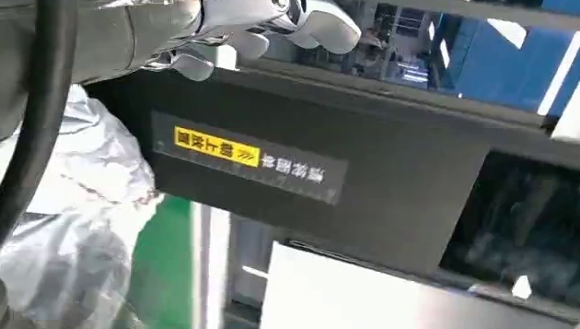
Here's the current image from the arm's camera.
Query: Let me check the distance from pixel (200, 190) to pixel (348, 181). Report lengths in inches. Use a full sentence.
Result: The vector from pixel (200, 190) to pixel (348, 181) has a length of 6.6 in.
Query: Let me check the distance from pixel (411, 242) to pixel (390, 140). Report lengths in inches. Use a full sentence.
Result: The vector from pixel (411, 242) to pixel (390, 140) has a length of 4.2 in.
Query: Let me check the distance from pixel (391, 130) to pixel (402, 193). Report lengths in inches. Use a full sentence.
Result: The vector from pixel (391, 130) to pixel (402, 193) has a length of 2.5 in.
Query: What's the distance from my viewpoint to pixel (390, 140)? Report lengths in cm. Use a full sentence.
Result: Pixel (390, 140) lies at roughly 35.8 cm from the camera.
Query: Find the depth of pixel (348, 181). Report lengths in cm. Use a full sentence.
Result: The camera sees pixel (348, 181) at a depth of 38.4 cm.
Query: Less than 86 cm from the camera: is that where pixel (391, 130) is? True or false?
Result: True.
